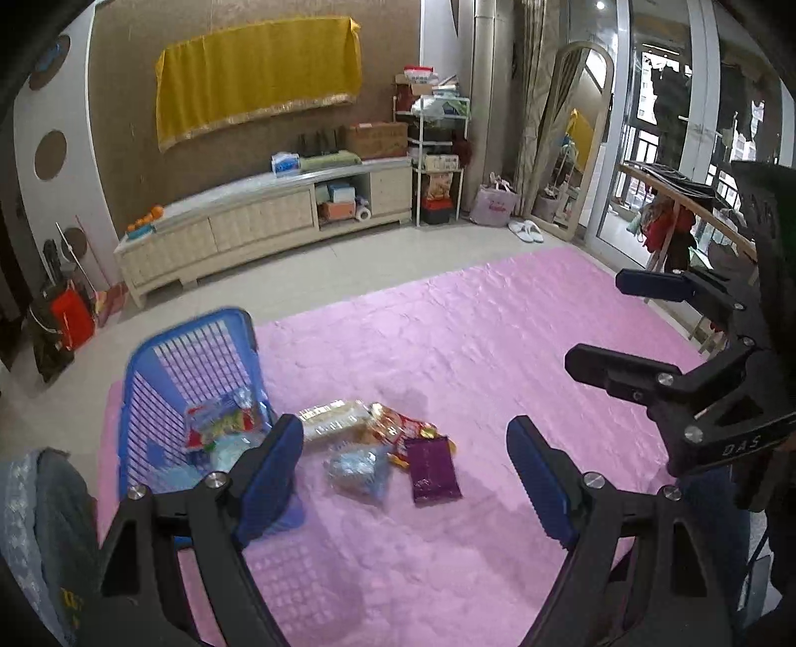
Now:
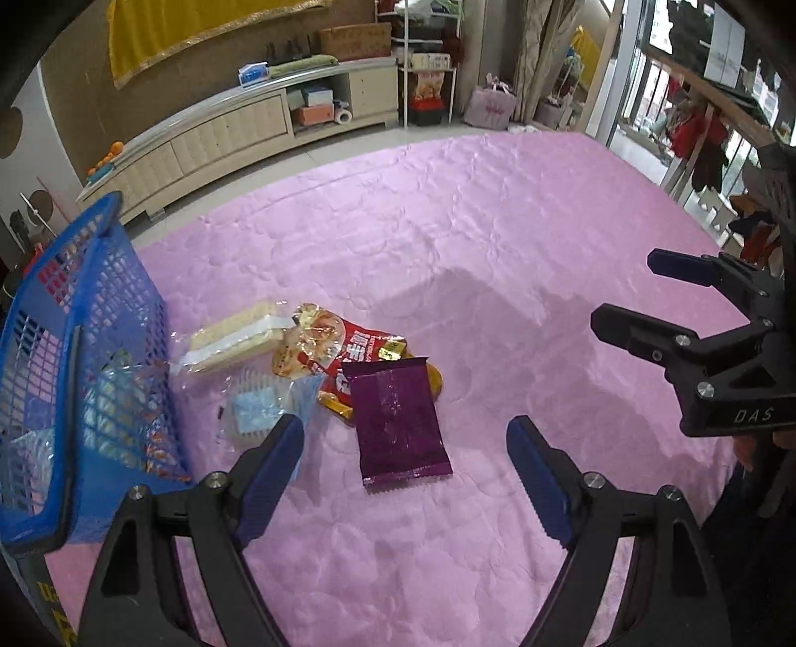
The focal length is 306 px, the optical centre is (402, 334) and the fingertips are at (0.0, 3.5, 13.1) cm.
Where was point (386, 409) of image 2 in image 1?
[426, 463]
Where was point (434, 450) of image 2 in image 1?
[453, 484]
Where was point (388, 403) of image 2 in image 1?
[427, 460]
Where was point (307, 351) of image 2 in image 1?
[379, 431]
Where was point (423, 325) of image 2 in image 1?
[445, 417]
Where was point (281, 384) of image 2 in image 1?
[367, 449]
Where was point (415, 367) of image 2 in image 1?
[442, 441]
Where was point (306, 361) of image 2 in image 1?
[378, 436]
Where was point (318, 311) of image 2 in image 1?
[382, 408]
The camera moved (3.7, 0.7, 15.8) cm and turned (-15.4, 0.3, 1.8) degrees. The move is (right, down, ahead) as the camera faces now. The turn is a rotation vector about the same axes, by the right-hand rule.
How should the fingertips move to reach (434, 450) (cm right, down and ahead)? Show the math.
Match in image 1: (453, 484)
Lens distortion: too large to triangulate
Depth ≈ 16.7 cm
Right of the camera ≈ 1.8 cm
Down from the camera ≈ 6.7 cm
From the fingertips = (right, down, depth) − fingertips = (1.8, 6.7, 16.7) − (0.0, 3.5, 13.1) = (1.8, 3.2, 3.6) cm
Between the fingers? no
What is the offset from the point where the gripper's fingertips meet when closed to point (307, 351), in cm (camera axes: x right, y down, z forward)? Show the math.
Match in image 1: (379, 431)
Lens distortion: small
Without the rotation = (379, 431) rotated by (15.4, -0.3, -1.8) degrees = (380, 346)
Shift in x = 380 − 307 = 73 px
Pixels from centre = 380 − 402 = -22 px
Depth = (focal length × move right − pixels from centre × move ahead) ÷ shift = (306 × 3.7 − (-22) × 15.8) ÷ 73 = (1132.2 − (-347.6)) ÷ 73 = 1479.8 ÷ 73 = 20.3 cm
Right of the camera ≈ -6.6 cm
Down from the camera ≈ 1.2 cm
From the fingertips = (right, down, depth) − fingertips = (-6.6, 1.2, 20.3) − (0.0, 3.5, 13.1) = (-6.6, -2.3, 7.2) cm
Between the fingers? no
